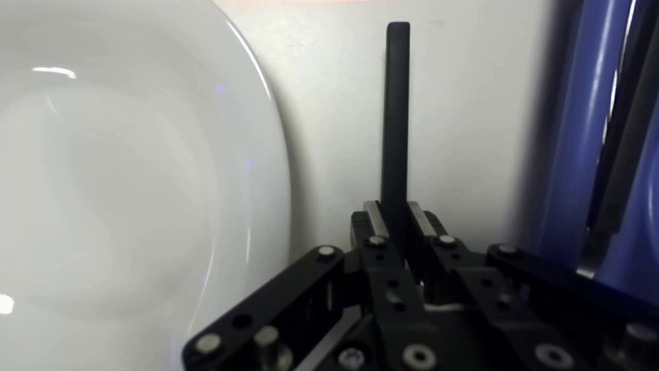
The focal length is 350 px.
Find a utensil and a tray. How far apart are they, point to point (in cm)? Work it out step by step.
Utensil: pixel (397, 113), depth ≈ 16.2 cm
Tray: pixel (577, 154), depth ≈ 12.4 cm
Gap in the image plane ≈ 6.0 cm
Depth gap = 16.2 - 12.4 = 3.8 cm
Total distance = sqrt(gap in the image plane^2 + depth gap^2) = sqrt(6.0^2 + 3.8^2) = 7.1 cm
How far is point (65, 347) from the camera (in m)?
0.180
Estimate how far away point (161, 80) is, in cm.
15.7
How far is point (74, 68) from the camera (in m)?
0.168
